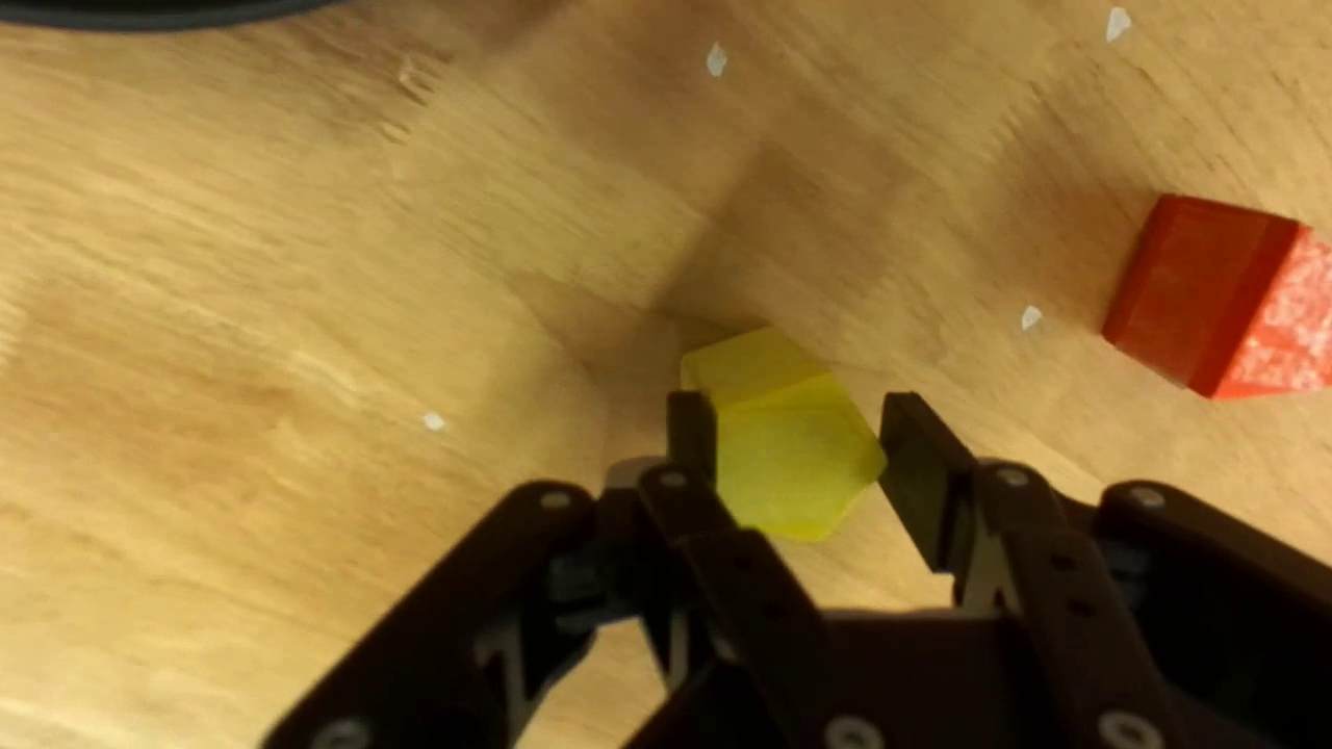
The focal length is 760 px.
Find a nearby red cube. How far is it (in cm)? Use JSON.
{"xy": [1212, 296], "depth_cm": 17.3}
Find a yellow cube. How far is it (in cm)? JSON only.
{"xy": [794, 470], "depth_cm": 15.8}
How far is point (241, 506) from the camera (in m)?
0.191
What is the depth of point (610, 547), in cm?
11.6
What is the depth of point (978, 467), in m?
0.131
